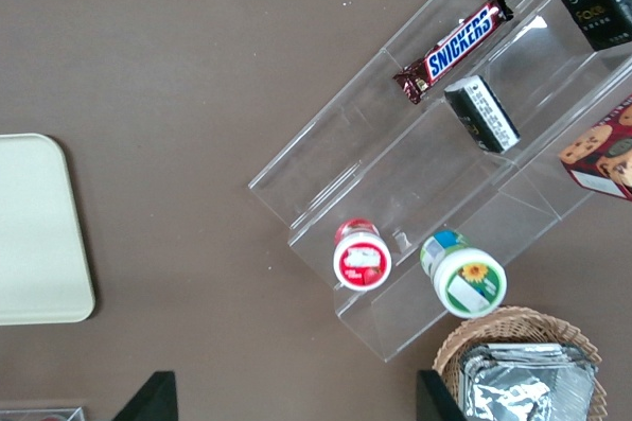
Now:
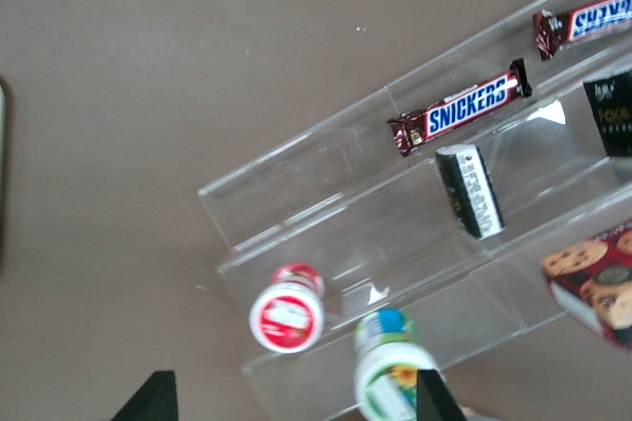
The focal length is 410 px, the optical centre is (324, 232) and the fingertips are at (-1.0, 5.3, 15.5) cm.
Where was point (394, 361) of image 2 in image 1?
[461, 264]
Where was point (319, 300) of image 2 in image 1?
[383, 240]
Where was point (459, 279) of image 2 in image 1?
[493, 191]
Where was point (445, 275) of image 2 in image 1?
[479, 192]
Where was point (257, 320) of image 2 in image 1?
[338, 270]
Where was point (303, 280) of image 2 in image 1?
[364, 229]
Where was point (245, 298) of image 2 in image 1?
[316, 261]
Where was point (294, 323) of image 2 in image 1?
[369, 264]
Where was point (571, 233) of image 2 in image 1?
[578, 126]
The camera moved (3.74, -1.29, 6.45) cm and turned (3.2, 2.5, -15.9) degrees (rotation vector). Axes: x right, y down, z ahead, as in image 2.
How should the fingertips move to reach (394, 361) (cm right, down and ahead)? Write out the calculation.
Same point in image 1: (461, 264)
Lens distortion: small
Without the rotation = (461, 264) rotated by (-3.2, -2.5, 15.9) degrees = (426, 320)
Shift in y = 320 - 361 = -41 px
Pixels from centre = 320 - 232 = 88 px
Depth = (focal length × move down - pixels from centre × move ahead) / shift = (410 × (-1.29) - 88 × 6.45) / (-41) = (-528.9 - 567.6) / (-41) = -1096.5 / (-41) = 26.7 cm
Right of the camera = (x - centre x) × depth / focal length = (394 - 324) × 26.7 / 410 = 4.6 cm
Down from the camera = (y - centre y) × depth / focal length = (361 - 232) × 26.7 / 410 = 8.4 cm
From the fingertips = (right, down, depth) - fingertips = (4.6, 8.4, 26.7) - (-1.0, 5.3, 15.5) = (5.6, 3.1, 11.2) cm
Between the fingers? no
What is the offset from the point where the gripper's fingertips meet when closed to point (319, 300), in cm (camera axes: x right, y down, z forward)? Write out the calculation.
Same point in image 1: (383, 240)
Lens distortion: small
Without the rotation = (383, 240) rotated by (-3.2, -2.5, 15.9) degrees = (358, 276)
Shift in x = 358 - 319 = 39 px
Pixels from centre = 358 - 324 = 34 px
Depth = (focal length × move right - pixels from centre × move ahead) / shift = (410 × 3.74 - 34 × 6.45) / 39 = (1533.4 - 219.3) / 39 = 1314.1 / 39 = 33.7 cm
Right of the camera = (x - centre x) × depth / focal length = (319 - 324) × 33.7 / 410 = -0.4 cm
Down from the camera = (y - centre y) × depth / focal length = (300 - 232) × 33.7 / 410 = 5.6 cm
From the fingertips = (right, down, depth) - fingertips = (-0.4, 5.6, 33.7) - (-1.0, 5.3, 15.5) = (0.6, 0.3, 18.2) cm
Between the fingers? no
